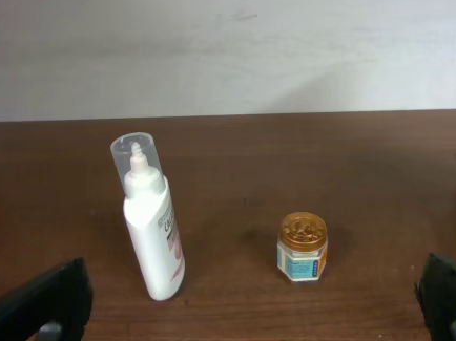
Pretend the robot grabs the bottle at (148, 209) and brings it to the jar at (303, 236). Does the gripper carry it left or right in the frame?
right
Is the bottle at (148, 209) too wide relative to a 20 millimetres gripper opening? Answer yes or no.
yes
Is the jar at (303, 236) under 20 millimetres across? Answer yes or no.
no
